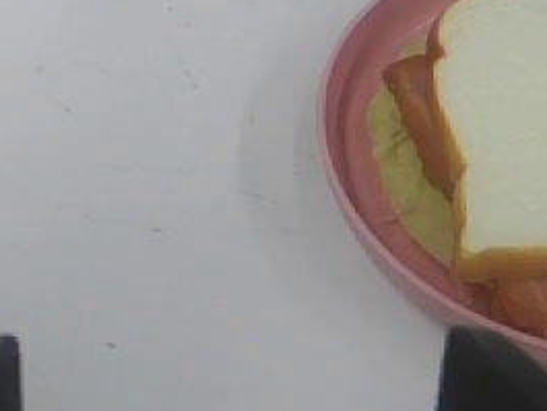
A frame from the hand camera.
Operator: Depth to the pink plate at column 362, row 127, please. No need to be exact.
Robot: about 0.43 m
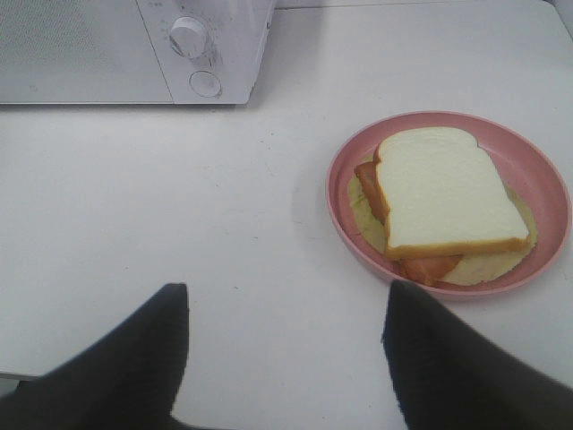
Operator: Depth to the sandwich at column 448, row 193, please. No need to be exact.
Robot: about 0.38 m
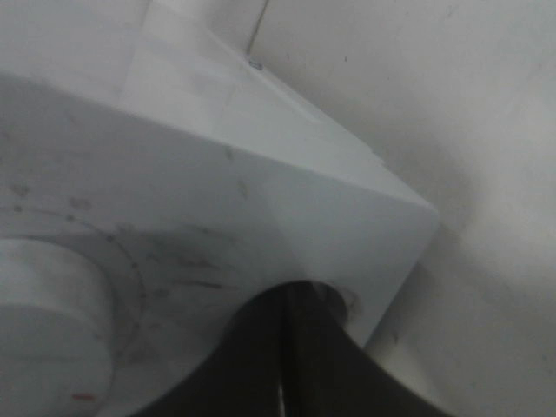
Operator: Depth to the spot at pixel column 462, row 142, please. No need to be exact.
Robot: about 0.14 m
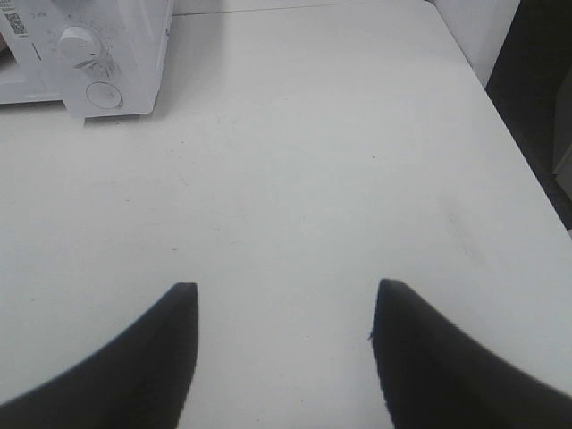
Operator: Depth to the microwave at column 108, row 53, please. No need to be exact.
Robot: about 0.45 m
